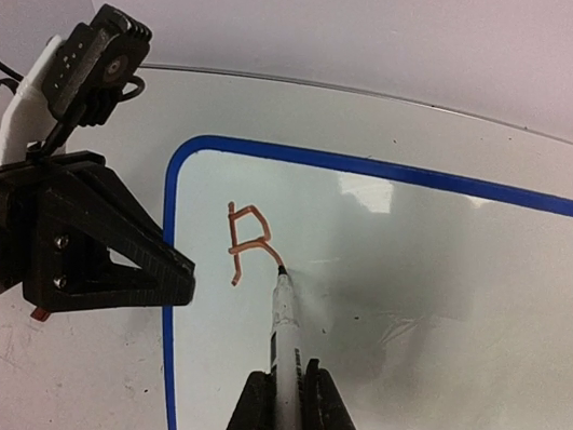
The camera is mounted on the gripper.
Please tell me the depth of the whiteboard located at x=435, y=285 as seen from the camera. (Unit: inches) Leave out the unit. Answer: 5.1
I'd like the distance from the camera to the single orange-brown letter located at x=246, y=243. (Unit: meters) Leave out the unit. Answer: 0.153
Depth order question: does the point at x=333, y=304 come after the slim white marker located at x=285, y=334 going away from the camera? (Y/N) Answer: Y
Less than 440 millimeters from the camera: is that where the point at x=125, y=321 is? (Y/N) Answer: Y
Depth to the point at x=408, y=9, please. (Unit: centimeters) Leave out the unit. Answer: 44.1
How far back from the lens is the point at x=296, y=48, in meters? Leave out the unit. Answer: 0.559
